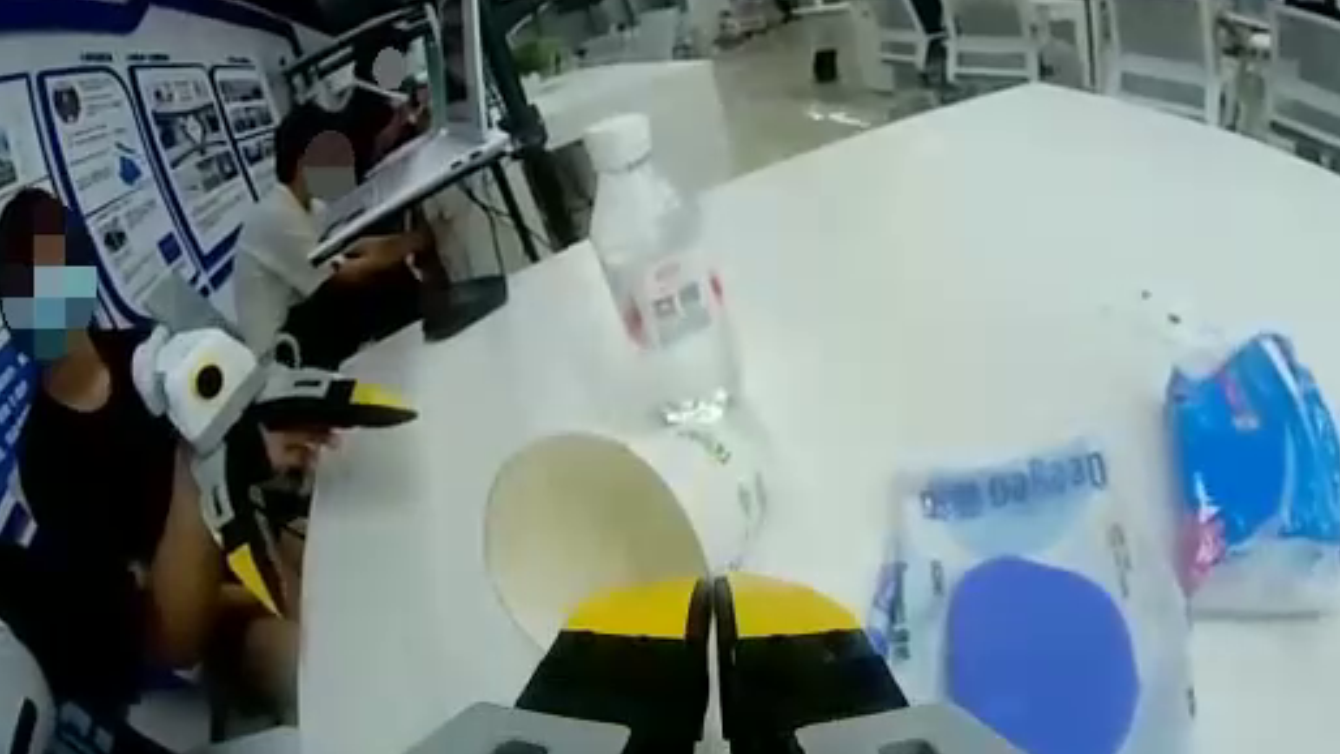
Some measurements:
### With view-space z negative in front of the camera, would the paper cup or the bottle at (647,230) have a z of smaller magnitude? Answer the paper cup or the bottle at (647,230).
the paper cup

### In OpenGL-style texture coordinates with v = 0 at the bottom of the image, which has the smaller v, the bottle at (647,230) or the paper cup?
the paper cup

